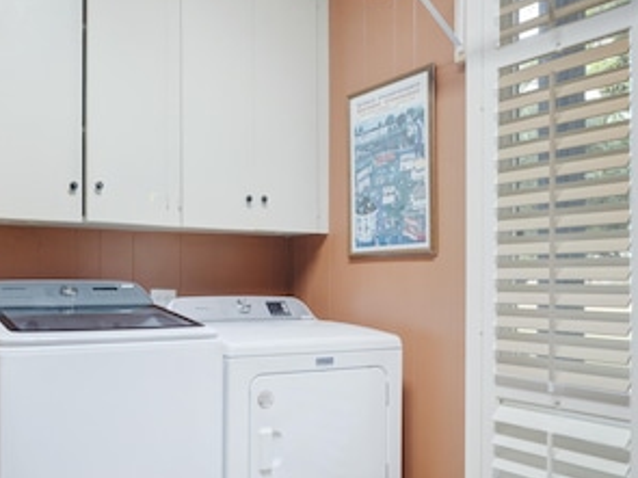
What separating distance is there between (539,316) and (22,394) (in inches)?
60.1

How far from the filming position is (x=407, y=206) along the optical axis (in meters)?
2.59

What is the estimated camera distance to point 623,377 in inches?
75.4

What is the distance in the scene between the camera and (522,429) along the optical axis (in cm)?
213

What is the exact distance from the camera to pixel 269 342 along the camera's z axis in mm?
2168

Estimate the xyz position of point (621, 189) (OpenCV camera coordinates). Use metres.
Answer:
(0.80, -0.12, 1.94)

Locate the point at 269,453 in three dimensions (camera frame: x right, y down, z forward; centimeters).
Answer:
(-17, 70, 212)

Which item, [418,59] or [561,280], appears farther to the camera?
[418,59]

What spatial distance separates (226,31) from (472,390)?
1.64 metres

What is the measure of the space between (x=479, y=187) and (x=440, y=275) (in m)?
0.35

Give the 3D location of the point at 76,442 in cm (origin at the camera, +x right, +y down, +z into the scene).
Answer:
(-69, 58, 177)

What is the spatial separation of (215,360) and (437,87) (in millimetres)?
1263

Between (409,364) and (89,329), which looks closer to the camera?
(89,329)

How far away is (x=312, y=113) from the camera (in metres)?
2.96

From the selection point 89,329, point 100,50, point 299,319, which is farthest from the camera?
point 299,319

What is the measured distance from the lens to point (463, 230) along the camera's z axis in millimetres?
2394

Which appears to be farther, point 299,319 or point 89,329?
point 299,319

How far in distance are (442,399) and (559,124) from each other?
3.25 ft

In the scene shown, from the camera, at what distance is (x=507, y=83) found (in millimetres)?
2270

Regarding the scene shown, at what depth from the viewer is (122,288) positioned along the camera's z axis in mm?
2488

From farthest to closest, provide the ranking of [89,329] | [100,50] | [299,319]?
[299,319]
[100,50]
[89,329]

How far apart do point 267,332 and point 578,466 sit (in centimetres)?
107

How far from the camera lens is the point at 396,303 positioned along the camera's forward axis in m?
2.65
